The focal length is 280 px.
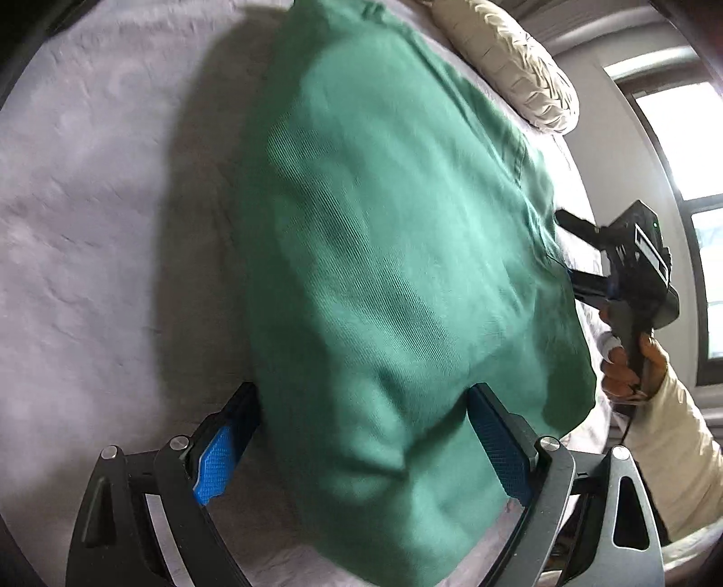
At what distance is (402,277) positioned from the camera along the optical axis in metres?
0.094

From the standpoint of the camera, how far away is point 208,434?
0.248 feet

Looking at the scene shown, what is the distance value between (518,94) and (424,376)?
473 millimetres

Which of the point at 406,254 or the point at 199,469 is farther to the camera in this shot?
the point at 406,254

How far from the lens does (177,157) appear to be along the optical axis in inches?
3.96

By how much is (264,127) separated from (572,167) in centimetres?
67.6

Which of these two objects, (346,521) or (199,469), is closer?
(199,469)

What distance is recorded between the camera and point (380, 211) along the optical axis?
92mm

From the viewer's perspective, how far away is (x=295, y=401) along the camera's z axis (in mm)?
88

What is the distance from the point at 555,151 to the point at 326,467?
61.7 centimetres

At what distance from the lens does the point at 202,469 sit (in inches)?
2.40

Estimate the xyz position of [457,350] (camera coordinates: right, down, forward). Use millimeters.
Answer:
(41, 18, 112)

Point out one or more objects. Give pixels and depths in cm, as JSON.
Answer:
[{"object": "bunched green garment", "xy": [384, 252], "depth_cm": 9.2}]

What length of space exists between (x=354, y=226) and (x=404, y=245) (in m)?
0.020

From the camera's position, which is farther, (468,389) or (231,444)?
(468,389)

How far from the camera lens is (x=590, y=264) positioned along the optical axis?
0.362 metres

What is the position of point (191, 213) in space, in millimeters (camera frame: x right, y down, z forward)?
(-81, -44, 109)

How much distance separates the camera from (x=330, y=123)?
0.277 feet
